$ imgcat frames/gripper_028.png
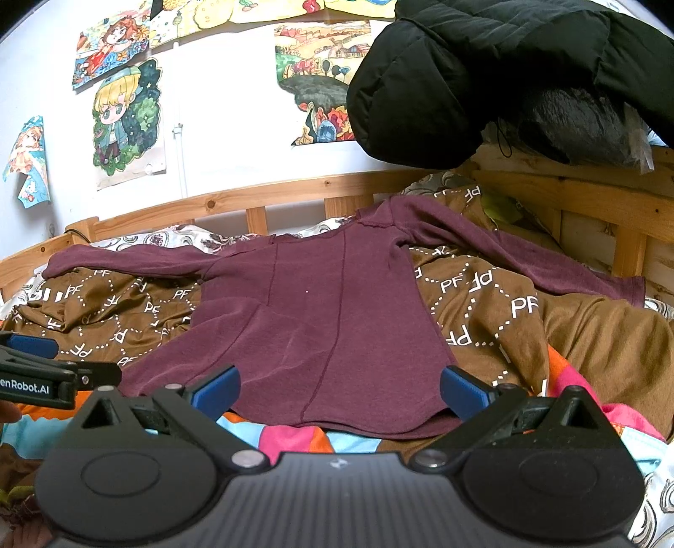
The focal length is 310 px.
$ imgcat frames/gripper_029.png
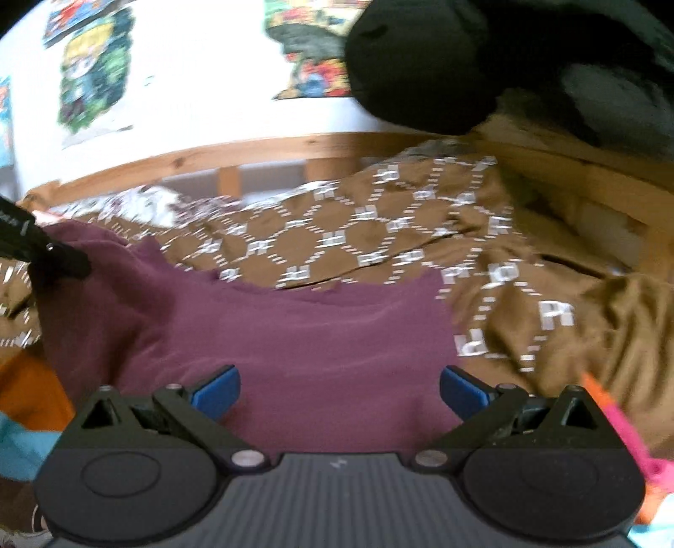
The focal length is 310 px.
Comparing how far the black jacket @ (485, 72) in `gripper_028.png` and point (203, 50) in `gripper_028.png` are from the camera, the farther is point (203, 50) in `gripper_028.png`.
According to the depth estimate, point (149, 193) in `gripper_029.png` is 0.535 metres from the camera.
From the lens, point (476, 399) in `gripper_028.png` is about 0.097 metres away.
